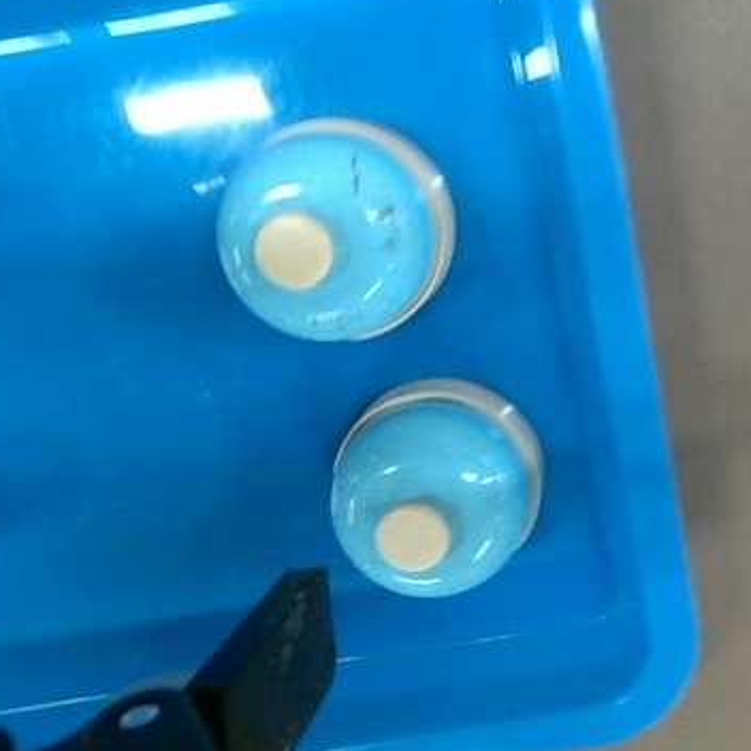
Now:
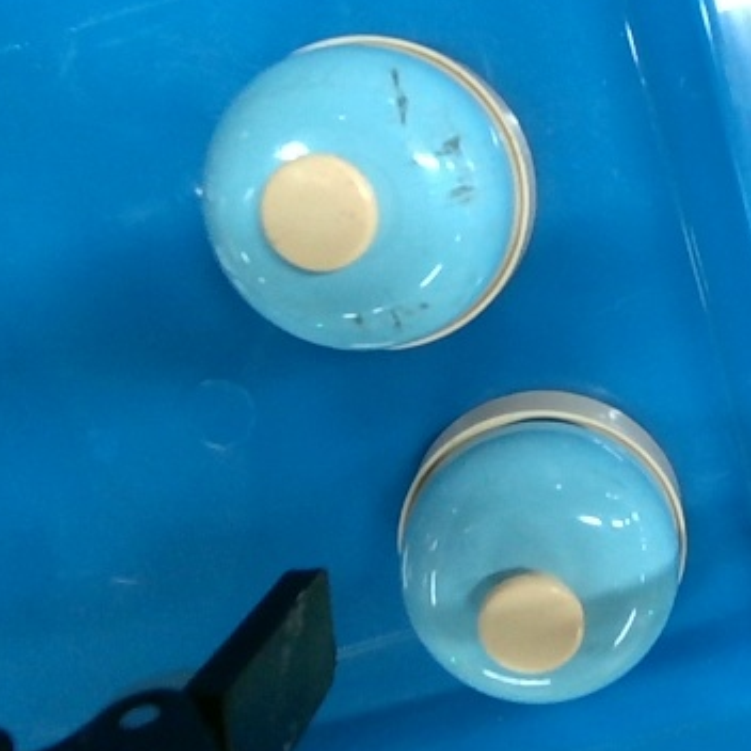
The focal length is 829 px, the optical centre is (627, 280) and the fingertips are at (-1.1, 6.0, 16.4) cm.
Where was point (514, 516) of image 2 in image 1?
[412, 465]
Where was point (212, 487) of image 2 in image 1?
[204, 424]
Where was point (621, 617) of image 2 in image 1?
[479, 540]
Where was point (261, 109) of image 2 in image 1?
[262, 175]
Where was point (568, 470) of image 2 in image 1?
[452, 436]
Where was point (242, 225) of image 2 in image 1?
[241, 252]
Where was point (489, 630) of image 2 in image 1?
[386, 541]
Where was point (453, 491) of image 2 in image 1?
[373, 444]
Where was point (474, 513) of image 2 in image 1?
[385, 461]
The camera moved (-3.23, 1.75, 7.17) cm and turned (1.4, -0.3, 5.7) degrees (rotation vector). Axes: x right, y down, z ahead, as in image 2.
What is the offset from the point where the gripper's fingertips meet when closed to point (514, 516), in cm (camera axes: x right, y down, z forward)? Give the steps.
Same point in image 1: (412, 465)
Lens distortion: small
Corrected for the turn = (412, 465) rotated by (-1.4, 0.3, -5.7) degrees = (436, 506)
Disparity in x = 436 - 514 = -78 px
Pixels from centre = 436 - 627 = -191 px
Depth = (focal length × move right - pixels from centre × move ahead) / disparity = (829 × (-3.23) - (-191) × 7.17) / (-78) = (-2677.67 - (-1369.47)) / (-78) = -1308.2 / (-78) = 16.8 cm
Right of the camera = (x - centre x) × depth / focal length = (514 - 627) × 16.8 / 829 = -2.3 cm
Down from the camera = (y - centre y) × depth / focal length = (516 - 280) × 16.8 / 829 = 4.8 cm
From the fingertips = (right, down, depth) - fingertips = (-2.3, 4.8, 16.8) - (-1.1, 6.0, 16.4) = (-1.2, -1.2, 0.4) cm
Between the fingers? maybe
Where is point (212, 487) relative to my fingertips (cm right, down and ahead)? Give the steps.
Same point in image 1: (204, 424)
Lens distortion: small, but the point shifts too little to triangulate reliably
Estimated depth ≈ 19.3 cm
Right of the camera ≈ -9.8 cm
Down from the camera ≈ 4.9 cm
From the fingertips = (right, down, depth) - fingertips = (-9.8, 4.9, 19.3) - (-1.1, 6.0, 16.4) = (-8.7, -1.1, 2.9) cm
Between the fingers? no
